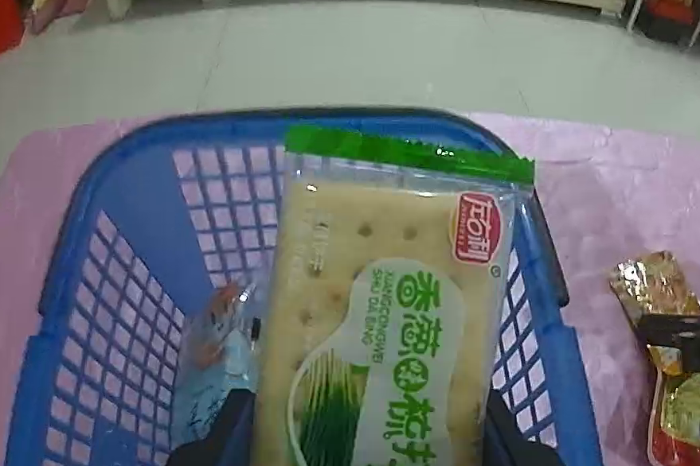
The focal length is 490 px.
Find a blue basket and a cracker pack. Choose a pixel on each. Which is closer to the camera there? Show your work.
Blue basket: pixel (174, 213), depth ≈ 21.5 cm
Cracker pack: pixel (395, 234), depth ≈ 11.1 cm
Comparison: 11.1 < 21.5
Closer to the camera: cracker pack
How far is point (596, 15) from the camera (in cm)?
134.8
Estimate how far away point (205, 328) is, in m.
0.214
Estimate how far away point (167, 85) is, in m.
1.056
